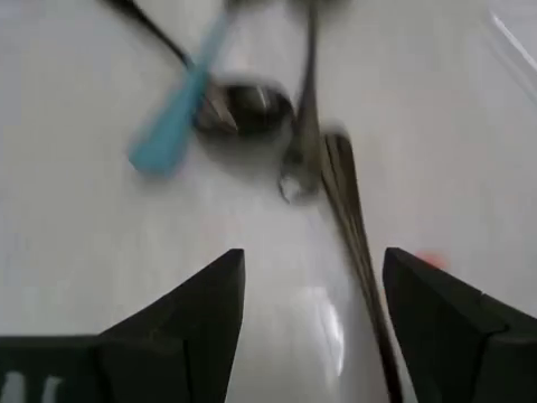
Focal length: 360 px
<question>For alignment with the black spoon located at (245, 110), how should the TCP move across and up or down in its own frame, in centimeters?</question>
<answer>2.3 to the left, 3.8 up</answer>
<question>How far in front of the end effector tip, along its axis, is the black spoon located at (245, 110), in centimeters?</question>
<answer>6.4</answer>
